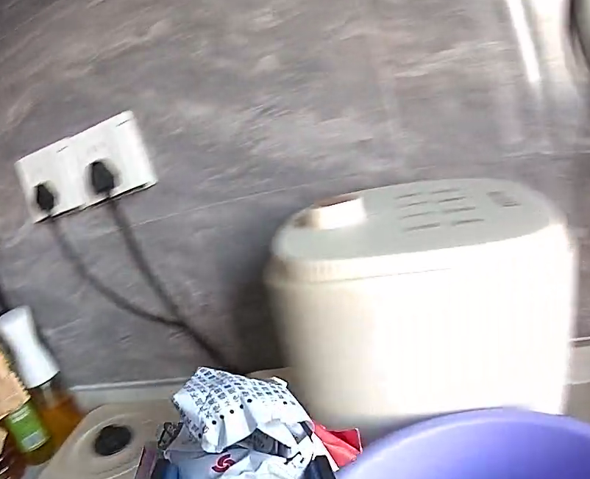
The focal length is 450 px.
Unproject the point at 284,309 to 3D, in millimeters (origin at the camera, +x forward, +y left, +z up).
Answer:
(267, 6, -42)

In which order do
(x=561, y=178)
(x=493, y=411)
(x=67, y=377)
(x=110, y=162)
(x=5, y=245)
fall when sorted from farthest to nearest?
(x=67, y=377)
(x=5, y=245)
(x=110, y=162)
(x=561, y=178)
(x=493, y=411)

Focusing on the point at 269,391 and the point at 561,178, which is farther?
the point at 561,178

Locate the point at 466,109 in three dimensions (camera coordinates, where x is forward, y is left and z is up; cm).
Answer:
(40.7, -16.5, 13.3)

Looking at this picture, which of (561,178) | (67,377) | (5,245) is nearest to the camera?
(561,178)

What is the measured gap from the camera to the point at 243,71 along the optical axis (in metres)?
0.430

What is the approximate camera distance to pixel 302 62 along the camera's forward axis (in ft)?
1.375

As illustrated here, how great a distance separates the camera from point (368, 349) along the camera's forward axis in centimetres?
23.8

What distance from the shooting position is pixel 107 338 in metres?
0.552

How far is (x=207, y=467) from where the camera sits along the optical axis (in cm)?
10.0

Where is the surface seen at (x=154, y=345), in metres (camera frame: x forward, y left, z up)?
(0.543, 0.178, -0.132)

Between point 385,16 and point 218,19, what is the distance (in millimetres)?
160

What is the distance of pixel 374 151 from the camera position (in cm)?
43.6

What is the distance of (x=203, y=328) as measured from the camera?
20.59 inches

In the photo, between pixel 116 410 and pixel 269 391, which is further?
pixel 116 410

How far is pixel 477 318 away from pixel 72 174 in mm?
450

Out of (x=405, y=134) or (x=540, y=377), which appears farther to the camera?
(x=405, y=134)

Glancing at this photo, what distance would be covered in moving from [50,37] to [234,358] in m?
0.453

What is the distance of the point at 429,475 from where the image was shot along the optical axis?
0.219 metres

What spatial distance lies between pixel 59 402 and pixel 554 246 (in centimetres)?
59.6

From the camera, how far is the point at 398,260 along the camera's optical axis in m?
0.225

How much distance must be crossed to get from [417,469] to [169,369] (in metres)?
0.409

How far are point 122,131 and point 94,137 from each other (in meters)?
0.036
